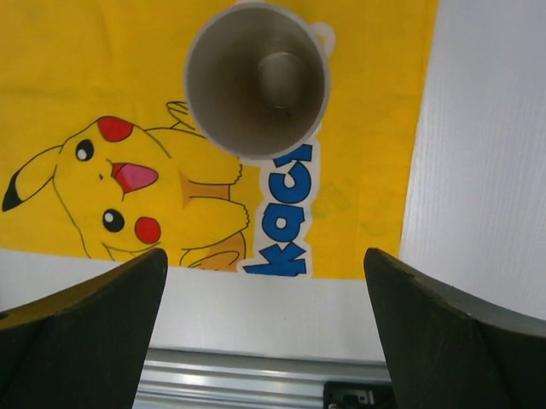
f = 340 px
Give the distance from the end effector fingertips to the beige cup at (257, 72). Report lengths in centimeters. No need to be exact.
22 cm

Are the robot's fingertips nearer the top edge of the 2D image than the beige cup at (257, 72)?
no

